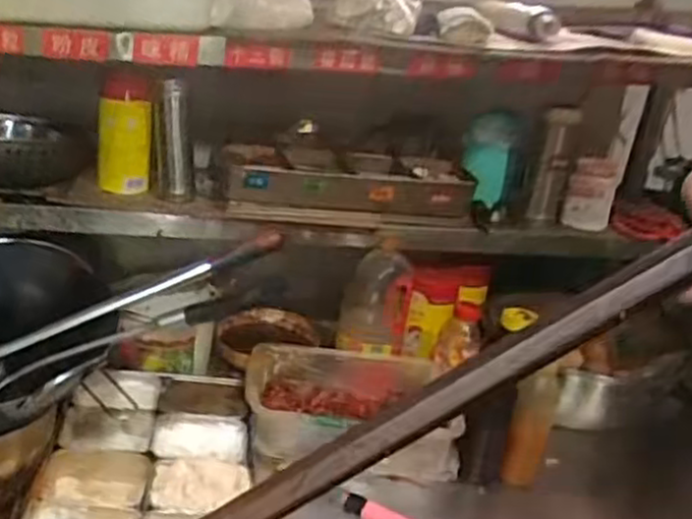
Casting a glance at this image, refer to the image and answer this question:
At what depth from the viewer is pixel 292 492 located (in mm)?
368

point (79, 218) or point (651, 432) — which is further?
point (651, 432)

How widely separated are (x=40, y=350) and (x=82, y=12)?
538 mm

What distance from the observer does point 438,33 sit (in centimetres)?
132.1

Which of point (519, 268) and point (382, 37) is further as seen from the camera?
point (519, 268)

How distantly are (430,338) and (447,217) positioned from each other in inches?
8.78

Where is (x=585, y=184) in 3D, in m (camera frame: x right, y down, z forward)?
(0.416, -0.132, 1.489)

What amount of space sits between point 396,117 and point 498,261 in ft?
1.082

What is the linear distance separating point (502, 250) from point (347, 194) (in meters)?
0.310

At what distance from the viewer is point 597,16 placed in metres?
1.744

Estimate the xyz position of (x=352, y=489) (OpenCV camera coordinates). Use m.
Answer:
(0.006, 0.343, 1.128)

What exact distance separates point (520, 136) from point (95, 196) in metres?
0.776

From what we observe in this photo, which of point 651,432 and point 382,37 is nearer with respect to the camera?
point 382,37

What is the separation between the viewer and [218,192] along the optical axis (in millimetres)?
1308

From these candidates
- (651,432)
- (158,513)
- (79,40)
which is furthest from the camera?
(651,432)

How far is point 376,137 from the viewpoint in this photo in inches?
61.04

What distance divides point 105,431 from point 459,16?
91.9cm

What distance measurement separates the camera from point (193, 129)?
1446mm

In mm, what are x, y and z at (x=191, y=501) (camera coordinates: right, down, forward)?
(-197, 310, 923)

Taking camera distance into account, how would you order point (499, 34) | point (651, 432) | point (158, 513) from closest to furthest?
point (158, 513) < point (499, 34) < point (651, 432)

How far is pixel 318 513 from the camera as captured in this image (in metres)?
1.046

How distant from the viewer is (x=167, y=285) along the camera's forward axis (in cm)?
95.0

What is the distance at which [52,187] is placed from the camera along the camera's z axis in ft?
4.004
